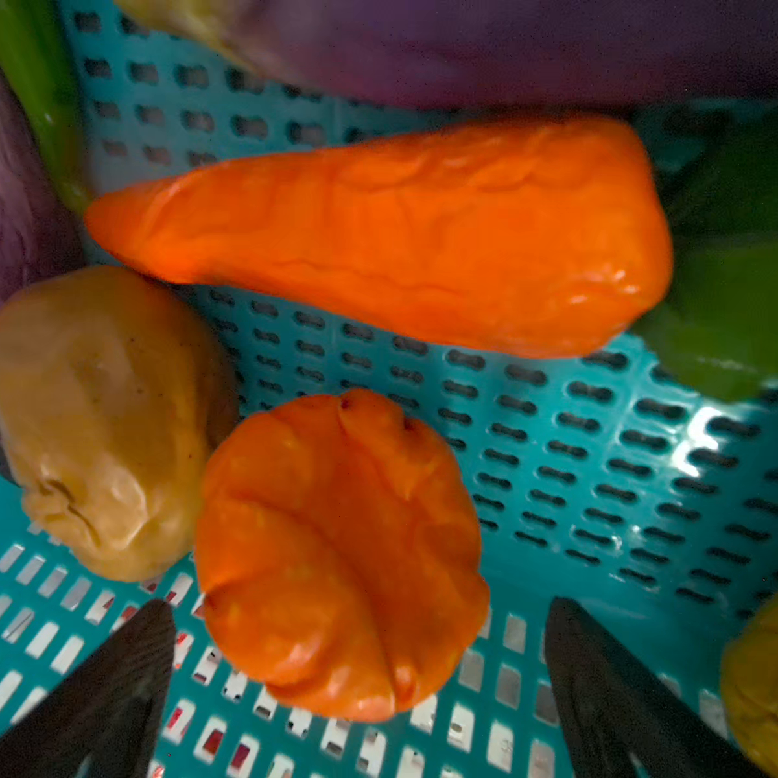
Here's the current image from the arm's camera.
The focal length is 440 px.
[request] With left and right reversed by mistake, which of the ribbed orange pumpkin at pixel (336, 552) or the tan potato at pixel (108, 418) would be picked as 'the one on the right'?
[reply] The tan potato
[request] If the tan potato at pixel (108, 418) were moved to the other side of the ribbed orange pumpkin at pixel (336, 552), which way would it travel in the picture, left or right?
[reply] Right
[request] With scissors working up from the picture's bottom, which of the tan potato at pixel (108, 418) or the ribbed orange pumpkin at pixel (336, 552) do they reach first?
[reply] The ribbed orange pumpkin
